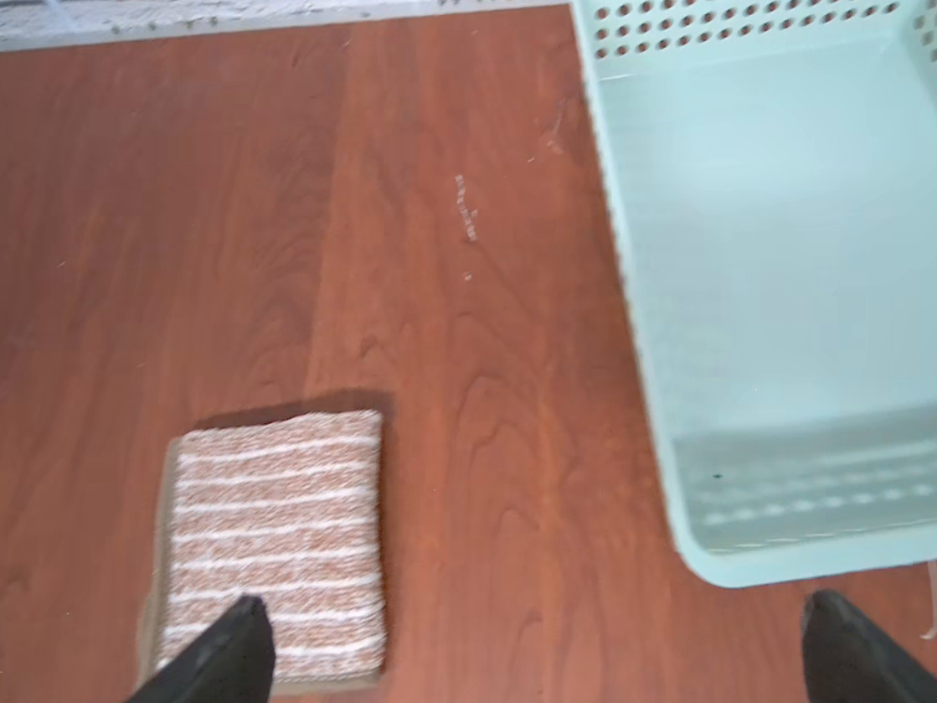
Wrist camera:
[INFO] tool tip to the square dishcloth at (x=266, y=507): 279 mm.
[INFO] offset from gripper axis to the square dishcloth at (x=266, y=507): Left by 163 mm; down by 145 mm.
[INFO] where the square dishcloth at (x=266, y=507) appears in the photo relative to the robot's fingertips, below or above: Above.
